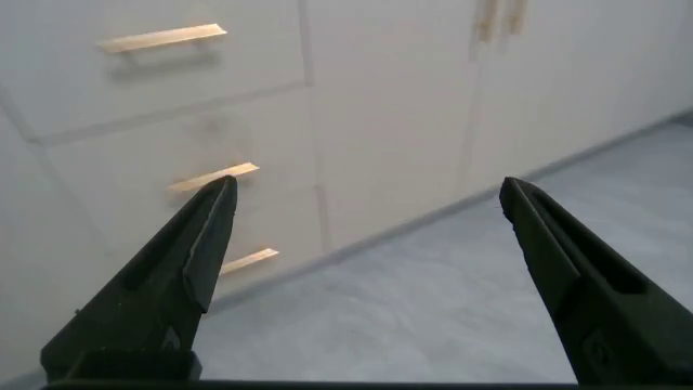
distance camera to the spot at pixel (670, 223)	1.083m
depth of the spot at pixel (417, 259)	0.980m
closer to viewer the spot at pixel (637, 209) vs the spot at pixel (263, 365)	The spot at pixel (263, 365)
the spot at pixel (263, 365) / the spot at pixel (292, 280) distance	0.222m
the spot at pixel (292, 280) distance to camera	0.929m
